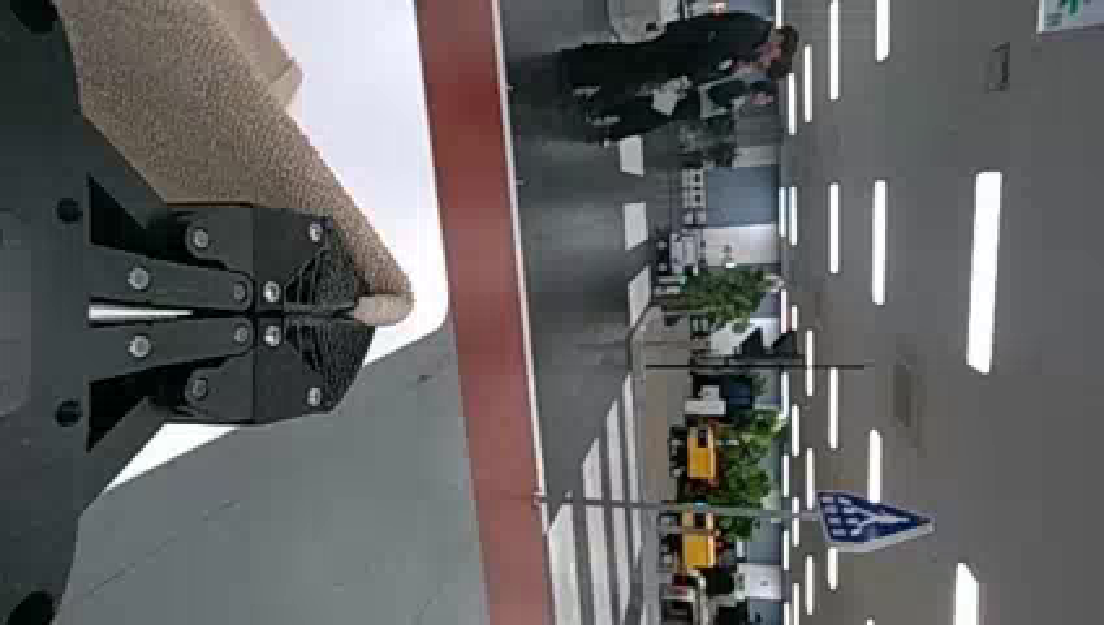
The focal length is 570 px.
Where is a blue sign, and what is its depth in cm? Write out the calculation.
Location: (868, 527)
Edge pixels: (824, 522), (933, 522)
Span in pixels = 933 − 824 = 109 px
True span ≈ 50.0 cm
Distance = focal length × true span ÷ span in pixels = 570 × 50.0 ÷ 109 = 261.5 cm
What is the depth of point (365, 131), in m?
0.48
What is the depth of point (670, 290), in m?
9.36
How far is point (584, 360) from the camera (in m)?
4.57
